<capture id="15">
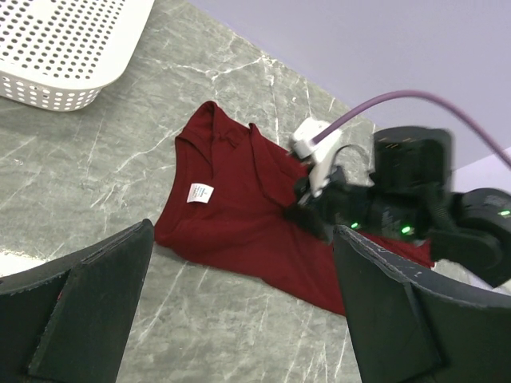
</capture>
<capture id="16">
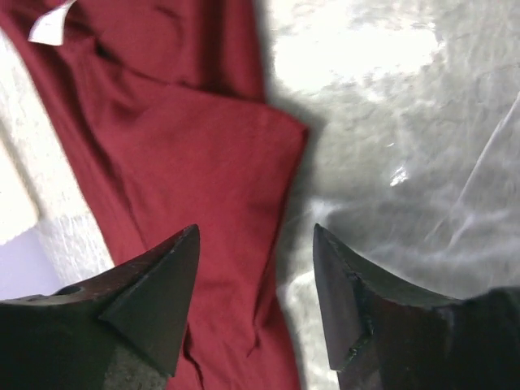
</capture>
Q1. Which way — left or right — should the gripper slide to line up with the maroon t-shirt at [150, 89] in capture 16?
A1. left

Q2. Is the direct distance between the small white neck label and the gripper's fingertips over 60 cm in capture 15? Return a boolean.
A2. false

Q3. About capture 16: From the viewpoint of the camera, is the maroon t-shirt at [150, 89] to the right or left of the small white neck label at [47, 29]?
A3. right

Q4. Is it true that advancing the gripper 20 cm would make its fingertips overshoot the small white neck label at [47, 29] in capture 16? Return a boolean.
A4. true

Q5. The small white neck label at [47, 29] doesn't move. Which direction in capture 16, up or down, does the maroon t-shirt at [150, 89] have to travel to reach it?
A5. up

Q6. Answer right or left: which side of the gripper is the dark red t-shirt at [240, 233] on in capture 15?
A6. left

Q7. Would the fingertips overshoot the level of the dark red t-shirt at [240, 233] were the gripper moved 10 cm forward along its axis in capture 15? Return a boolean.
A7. false

